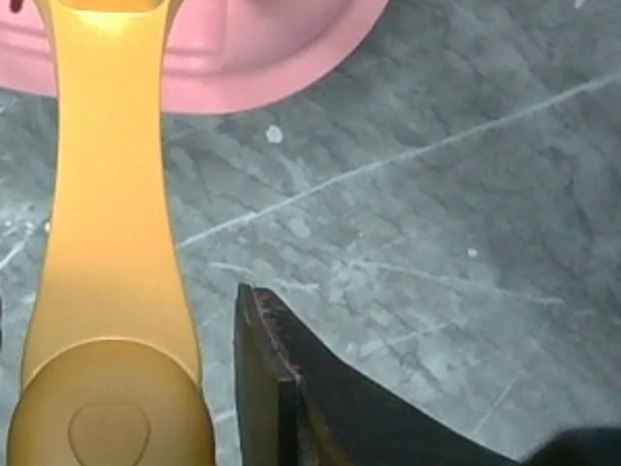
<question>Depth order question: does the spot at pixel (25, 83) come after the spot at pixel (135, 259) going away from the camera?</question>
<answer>Yes</answer>
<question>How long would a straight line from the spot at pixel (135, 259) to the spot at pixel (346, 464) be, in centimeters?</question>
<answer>7.2 cm</answer>
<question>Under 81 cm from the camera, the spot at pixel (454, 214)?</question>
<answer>Yes</answer>
